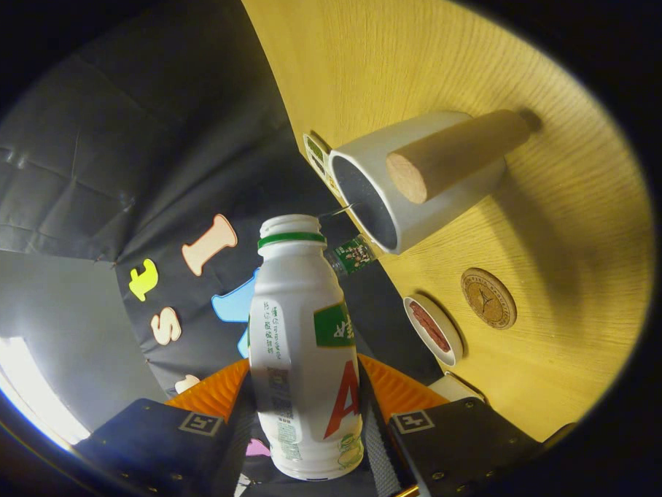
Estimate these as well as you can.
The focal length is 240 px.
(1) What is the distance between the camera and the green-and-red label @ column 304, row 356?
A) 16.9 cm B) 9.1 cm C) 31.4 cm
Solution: B
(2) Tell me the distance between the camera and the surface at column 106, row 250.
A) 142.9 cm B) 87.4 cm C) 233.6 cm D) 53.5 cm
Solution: B
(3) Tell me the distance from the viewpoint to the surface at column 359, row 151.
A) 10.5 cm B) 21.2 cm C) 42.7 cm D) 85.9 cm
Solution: A
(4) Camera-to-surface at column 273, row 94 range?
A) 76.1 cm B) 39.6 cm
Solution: A
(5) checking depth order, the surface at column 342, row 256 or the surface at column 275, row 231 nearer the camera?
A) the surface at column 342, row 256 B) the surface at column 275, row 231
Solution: B
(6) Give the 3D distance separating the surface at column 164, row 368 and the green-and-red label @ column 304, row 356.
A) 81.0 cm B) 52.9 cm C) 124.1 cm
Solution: C
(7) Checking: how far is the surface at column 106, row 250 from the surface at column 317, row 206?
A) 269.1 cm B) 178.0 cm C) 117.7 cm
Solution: C
